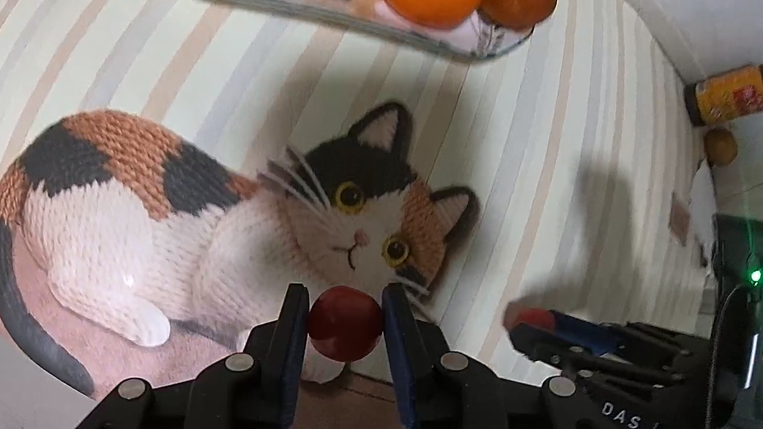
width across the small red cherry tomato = 2.4 centimetres
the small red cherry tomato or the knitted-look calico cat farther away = the knitted-look calico cat
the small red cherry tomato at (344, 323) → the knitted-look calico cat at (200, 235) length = 9.5 centimetres
